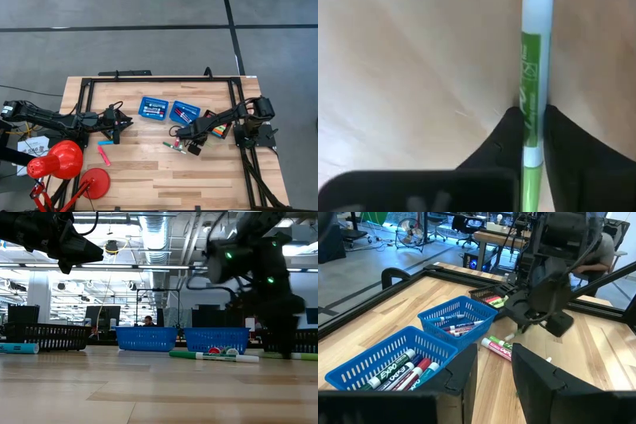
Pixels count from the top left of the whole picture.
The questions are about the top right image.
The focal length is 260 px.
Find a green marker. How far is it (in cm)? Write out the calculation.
Location: (533, 77)
Endpoints: (520, 71), (548, 72)
Span in pixels = sqrt((548 - 520)^2 + (72 - 71)^2) = 28 px
Actual span: about 1.0 cm
Distance = focal length * actual span / span in pixels = 260 * 1.0 / 28 = 9.3 cm
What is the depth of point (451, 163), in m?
0.123
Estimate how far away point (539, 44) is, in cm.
8.9
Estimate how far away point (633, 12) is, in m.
0.097
